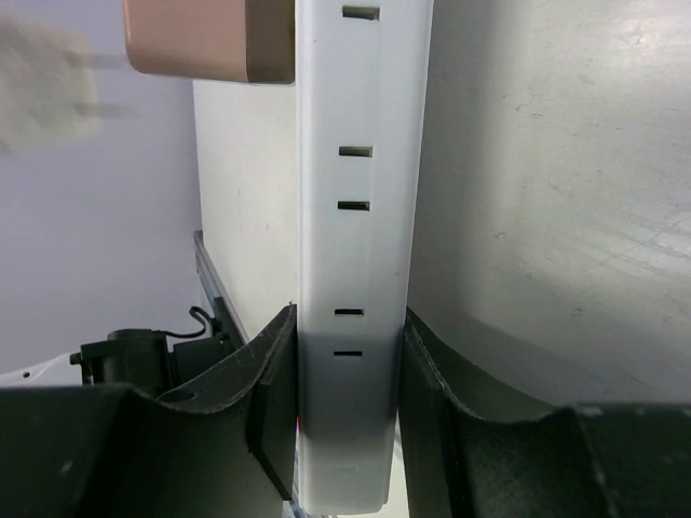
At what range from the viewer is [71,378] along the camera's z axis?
1.270 ft

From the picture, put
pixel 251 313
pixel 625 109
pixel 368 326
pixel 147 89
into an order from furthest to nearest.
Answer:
pixel 147 89, pixel 251 313, pixel 368 326, pixel 625 109

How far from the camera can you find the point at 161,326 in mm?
738

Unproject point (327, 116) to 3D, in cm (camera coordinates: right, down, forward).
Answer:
(-0.6, -3.5, 9.9)

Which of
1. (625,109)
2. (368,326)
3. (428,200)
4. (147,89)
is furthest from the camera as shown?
(147,89)

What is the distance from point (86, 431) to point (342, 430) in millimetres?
101

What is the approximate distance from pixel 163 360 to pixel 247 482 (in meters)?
0.403

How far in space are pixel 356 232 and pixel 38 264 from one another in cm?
68.4

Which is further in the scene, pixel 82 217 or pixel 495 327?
pixel 82 217

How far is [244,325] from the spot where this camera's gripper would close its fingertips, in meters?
0.334

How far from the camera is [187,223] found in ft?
2.268

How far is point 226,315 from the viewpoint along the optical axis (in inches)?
20.18

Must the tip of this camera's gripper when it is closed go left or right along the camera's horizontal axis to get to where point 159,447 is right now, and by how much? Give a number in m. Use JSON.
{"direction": "left", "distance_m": 0.020}

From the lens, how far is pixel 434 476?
2.98 inches

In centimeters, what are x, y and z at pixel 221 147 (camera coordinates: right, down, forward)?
(-14.2, -12.7, 45.5)

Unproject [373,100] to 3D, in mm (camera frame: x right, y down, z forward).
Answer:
(4, -39, 99)

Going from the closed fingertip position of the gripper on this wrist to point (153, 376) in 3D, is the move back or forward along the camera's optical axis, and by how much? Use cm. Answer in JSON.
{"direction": "forward", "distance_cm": 26.2}

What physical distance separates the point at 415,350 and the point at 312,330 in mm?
29

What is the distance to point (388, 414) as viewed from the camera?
0.126m

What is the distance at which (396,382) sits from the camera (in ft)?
0.408

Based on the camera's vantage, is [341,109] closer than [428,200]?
Yes

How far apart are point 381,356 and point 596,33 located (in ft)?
0.301

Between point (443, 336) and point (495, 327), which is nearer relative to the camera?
point (495, 327)

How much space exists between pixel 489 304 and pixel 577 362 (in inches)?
1.20

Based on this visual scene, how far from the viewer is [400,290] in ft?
0.375

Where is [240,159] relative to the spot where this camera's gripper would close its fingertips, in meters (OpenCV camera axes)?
(-0.103, -0.116, 0.239)

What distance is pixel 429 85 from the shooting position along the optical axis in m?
0.140
